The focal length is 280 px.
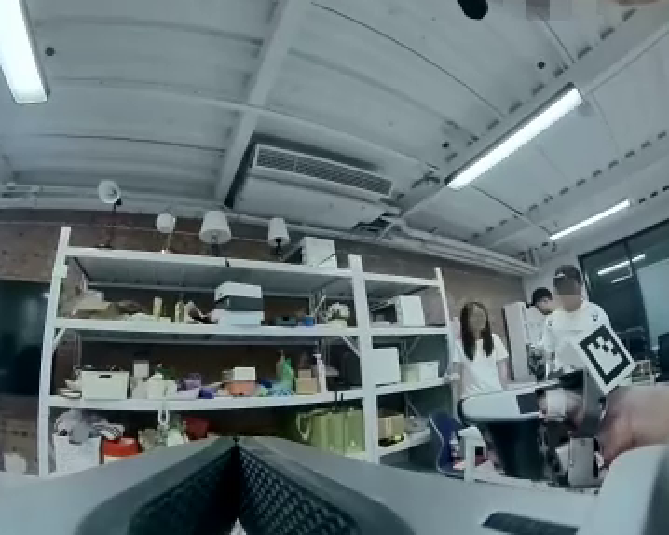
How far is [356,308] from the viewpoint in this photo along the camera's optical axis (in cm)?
207.0

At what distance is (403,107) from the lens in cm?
206.0

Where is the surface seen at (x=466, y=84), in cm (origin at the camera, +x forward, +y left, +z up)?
(191.0, -101.1, 129.3)

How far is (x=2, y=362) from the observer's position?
78.2 cm

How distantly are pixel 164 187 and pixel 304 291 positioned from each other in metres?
1.67

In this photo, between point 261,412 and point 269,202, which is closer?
point 261,412

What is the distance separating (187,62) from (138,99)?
0.44m

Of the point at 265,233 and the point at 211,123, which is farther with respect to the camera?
the point at 265,233

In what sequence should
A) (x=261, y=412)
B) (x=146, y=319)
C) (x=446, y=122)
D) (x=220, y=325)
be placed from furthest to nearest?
(x=446, y=122) > (x=261, y=412) > (x=220, y=325) > (x=146, y=319)

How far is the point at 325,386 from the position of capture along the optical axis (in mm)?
1749

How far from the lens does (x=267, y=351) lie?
2.21 meters

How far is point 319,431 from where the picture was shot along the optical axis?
1.62m

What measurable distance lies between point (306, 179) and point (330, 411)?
1778mm

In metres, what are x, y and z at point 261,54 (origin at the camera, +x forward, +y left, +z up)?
(1.380, 0.326, 1.214)

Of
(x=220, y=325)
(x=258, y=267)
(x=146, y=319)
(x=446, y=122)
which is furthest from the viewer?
(x=446, y=122)

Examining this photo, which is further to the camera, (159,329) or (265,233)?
(265,233)

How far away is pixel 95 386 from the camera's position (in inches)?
37.38

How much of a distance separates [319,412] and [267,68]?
2.10 m

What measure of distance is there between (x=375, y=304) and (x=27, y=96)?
292.7 cm

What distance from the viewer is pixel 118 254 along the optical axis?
4.146 feet

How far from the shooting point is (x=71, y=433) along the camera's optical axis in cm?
81.1

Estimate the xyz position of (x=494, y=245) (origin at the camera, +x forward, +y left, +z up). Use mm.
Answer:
(4521, -2556, 380)

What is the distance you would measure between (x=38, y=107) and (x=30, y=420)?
227.6cm
